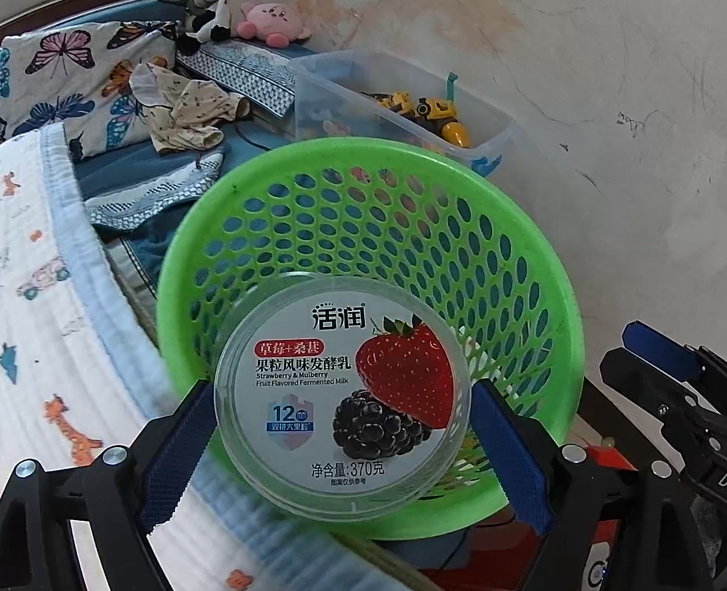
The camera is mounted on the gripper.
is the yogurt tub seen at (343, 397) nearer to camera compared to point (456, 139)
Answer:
Yes
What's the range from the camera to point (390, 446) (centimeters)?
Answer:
10.8 cm
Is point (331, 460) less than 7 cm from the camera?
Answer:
No
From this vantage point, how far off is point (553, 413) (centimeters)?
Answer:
17.9 cm
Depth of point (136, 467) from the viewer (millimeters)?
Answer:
62 mm
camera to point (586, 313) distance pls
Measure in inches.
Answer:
31.7 in
